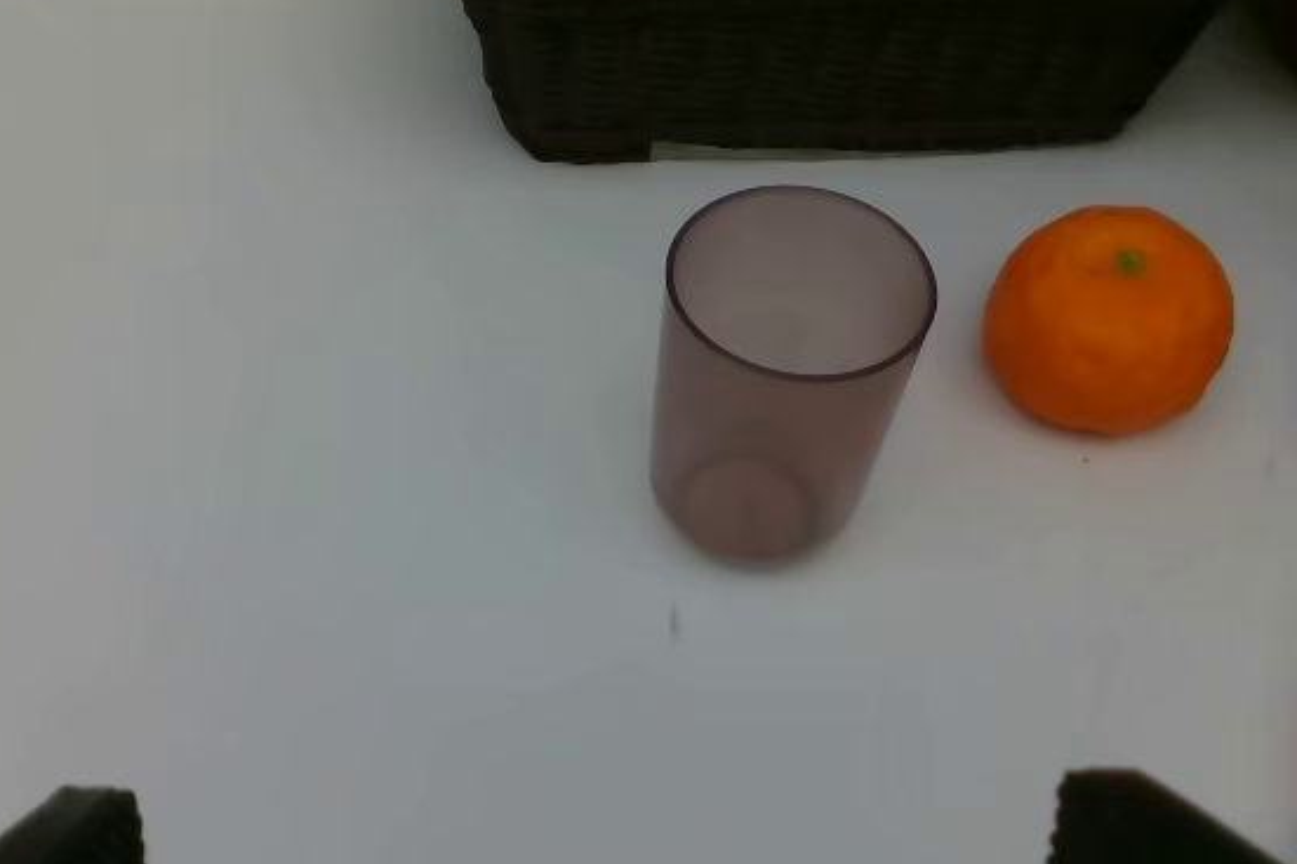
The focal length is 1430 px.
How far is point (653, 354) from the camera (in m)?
0.48
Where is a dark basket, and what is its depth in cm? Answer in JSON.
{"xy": [827, 45], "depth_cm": 48.1}
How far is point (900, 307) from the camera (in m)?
0.37
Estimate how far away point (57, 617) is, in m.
0.42
